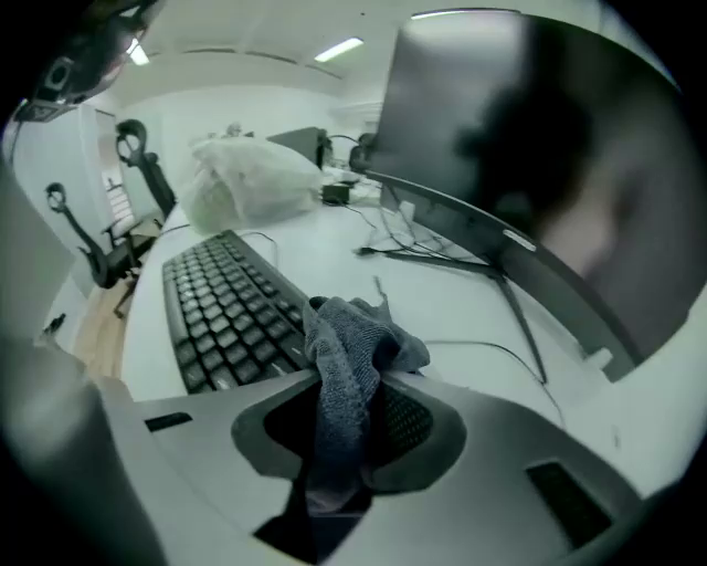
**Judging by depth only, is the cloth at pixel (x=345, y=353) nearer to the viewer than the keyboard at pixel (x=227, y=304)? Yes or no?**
Yes.

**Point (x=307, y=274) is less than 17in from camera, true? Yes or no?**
Yes.

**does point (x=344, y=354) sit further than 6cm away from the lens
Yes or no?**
Yes.

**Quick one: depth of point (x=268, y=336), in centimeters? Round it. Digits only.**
13

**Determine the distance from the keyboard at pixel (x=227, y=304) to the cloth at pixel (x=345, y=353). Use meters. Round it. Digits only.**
0.13

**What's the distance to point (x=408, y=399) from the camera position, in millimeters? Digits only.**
66

